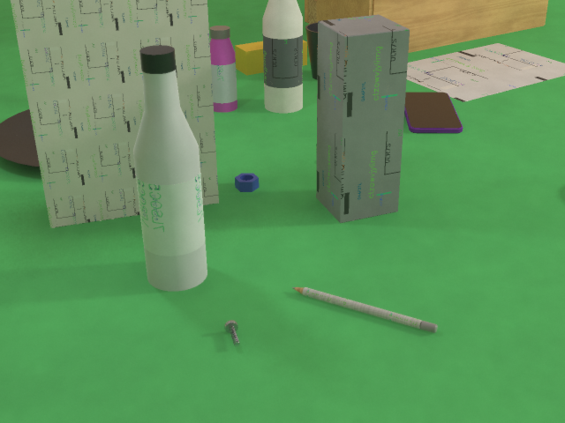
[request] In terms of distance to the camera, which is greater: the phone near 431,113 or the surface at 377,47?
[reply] My answer is the phone near 431,113.
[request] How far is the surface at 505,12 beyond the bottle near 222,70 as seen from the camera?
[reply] Close to 15.6 in.
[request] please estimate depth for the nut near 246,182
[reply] Roughly 36.7 in from the viewpoint.
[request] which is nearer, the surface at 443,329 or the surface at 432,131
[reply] Going with the surface at 443,329.
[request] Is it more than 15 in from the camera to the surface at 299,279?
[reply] Yes
